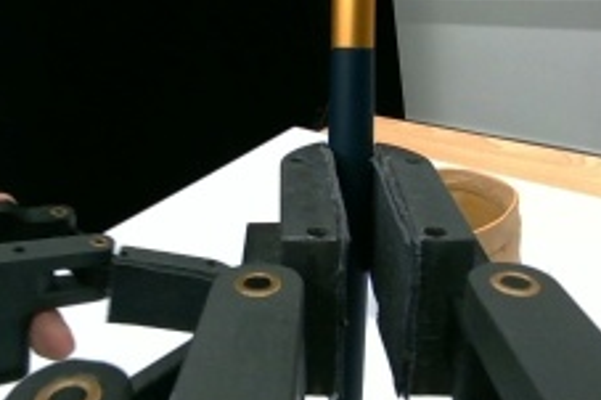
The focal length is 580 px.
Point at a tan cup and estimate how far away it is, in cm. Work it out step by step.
Location: (485, 197)
Edges: (469, 170), (520, 254)
Size in the image = √((520 − 469)² + (254 − 170)²) = 98 px
True size ≈ 5.8 cm
Distance = focal length × true size ÷ size in the image = 580 × 5.8 ÷ 98 = 34.3 cm
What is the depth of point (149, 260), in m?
0.174
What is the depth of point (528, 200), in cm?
44.5
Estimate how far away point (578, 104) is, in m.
1.475
